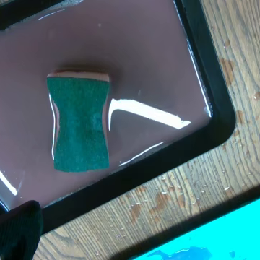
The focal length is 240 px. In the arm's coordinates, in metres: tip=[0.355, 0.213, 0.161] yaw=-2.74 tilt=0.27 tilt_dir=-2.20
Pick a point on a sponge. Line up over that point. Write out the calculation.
Sponge: at (79, 121)
Going straight down, the gripper lands at: (120, 115)
Offset right in the image ≈ -0.038 m
Offset up in the image ≈ 0.004 m
Image right, in the arm's axes = (cos(yaw), sin(yaw)) = (cos(-2.74), sin(-2.74)) = (-0.920, -0.391)
Image up, in the arm's axes = (-sin(yaw), cos(yaw)) = (0.391, -0.920)
Move = offset right × image right + offset up × image up = -0.038 × (-0.920, -0.391) + 0.004 × (0.391, -0.920) = (0.037, 0.011) m
Target = tip + move = (0.355, 0.213) + (0.037, 0.011) = (0.392, 0.224) m
Length of the move = √(0.037² + 0.011²) = 0.039 m
Lined up to begin with (within 0.02 m)? 0.039 ≥ 0.02, so no
